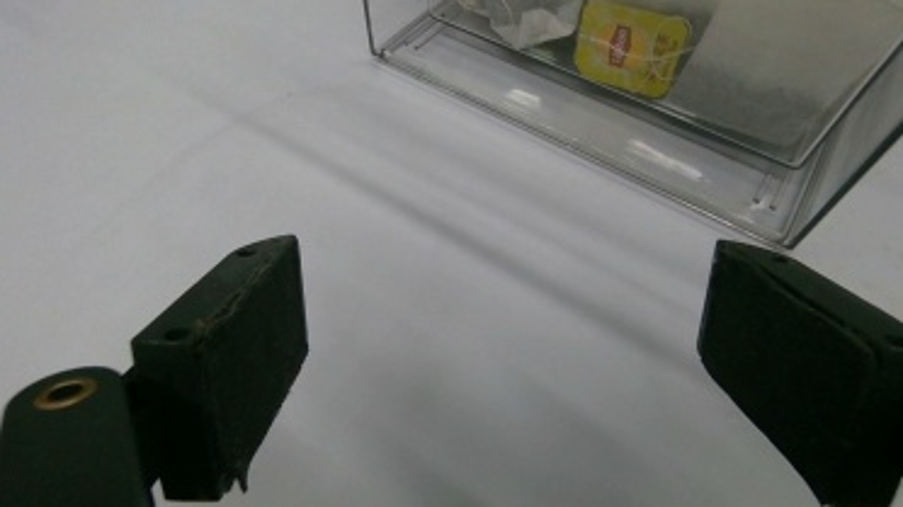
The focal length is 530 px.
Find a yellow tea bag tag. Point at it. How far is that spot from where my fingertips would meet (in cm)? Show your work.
Where the fingertips would meet: pixel (499, 280), depth ≈ 11.2 cm
Yellow tea bag tag: pixel (634, 42), depth ≈ 16.2 cm
Ahead = object depth - fingertip depth = 16.2 - 11.2 = 5.0 cm
Right of the fingertips ≈ 4.6 cm
Down from the fingertips ≈ -7.0 cm
Total distance = sqrt(ahead^2 + right^2 + down^2) = sqrt(5.0^2 + 4.6^2 + (-7.0)^2) = 9.8 cm
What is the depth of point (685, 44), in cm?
15.4
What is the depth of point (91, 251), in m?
0.151
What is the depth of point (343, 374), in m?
0.131
